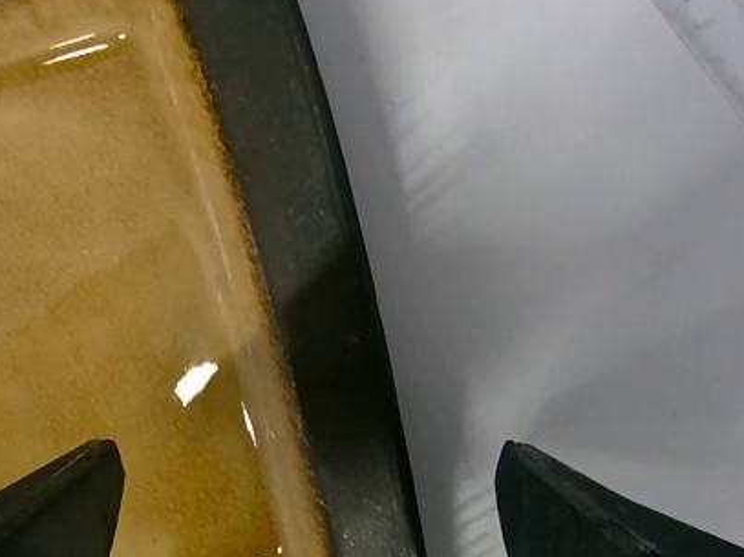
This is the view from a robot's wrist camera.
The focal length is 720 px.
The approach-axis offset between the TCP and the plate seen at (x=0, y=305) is 4 cm.
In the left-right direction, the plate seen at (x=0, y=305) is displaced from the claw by 8 cm left.
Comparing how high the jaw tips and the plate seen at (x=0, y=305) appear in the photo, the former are lower.
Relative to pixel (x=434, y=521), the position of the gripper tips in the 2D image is higher.
